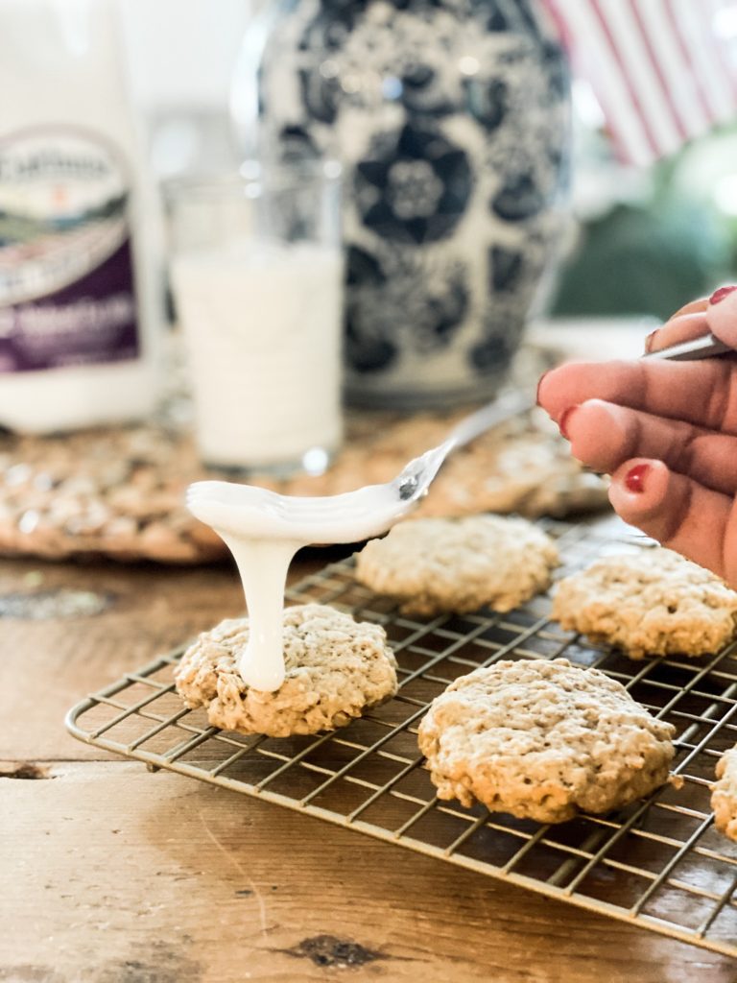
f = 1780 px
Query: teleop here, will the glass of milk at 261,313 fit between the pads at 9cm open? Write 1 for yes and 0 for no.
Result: 1
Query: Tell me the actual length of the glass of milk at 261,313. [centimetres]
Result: 13.1cm.
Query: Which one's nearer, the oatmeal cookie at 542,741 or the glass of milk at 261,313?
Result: The oatmeal cookie.
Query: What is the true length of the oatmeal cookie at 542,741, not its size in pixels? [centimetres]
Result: 7.1cm.
